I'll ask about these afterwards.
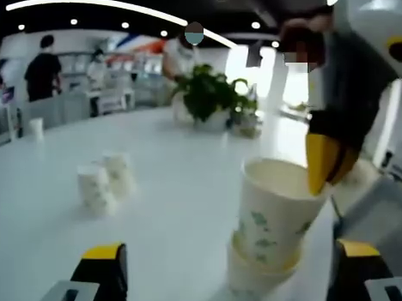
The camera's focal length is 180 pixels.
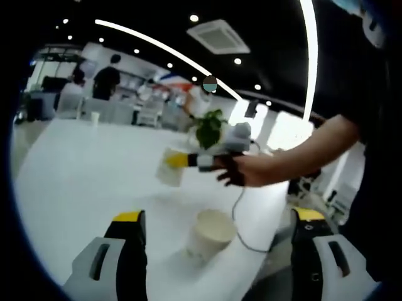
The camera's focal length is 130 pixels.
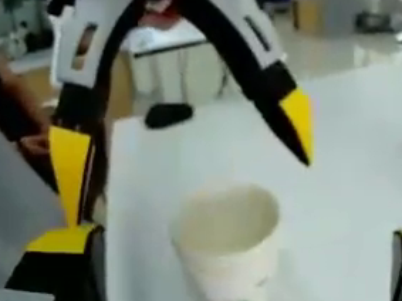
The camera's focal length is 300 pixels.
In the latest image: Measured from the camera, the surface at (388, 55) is 129.8 inches away.
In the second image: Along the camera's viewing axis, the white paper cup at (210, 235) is 6.2 inches out.
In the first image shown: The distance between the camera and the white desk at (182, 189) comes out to 15.4 inches.
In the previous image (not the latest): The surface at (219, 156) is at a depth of 11.1 inches.
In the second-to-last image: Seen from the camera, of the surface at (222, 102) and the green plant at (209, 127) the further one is the surface at (222, 102).
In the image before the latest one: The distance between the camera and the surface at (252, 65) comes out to 113.3 inches.
